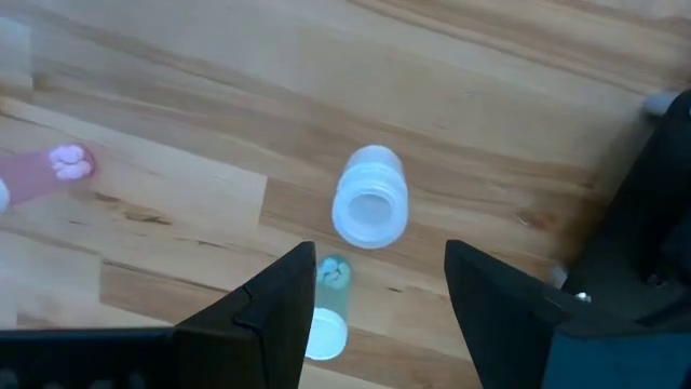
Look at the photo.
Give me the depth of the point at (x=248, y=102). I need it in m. 0.195 metres
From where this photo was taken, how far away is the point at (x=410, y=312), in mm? 234 millimetres
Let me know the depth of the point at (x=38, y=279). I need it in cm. 24.8 centimetres
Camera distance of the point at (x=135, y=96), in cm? 19.9 centimetres
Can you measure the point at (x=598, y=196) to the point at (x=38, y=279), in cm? 37.4 centimetres
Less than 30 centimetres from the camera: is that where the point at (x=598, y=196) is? yep
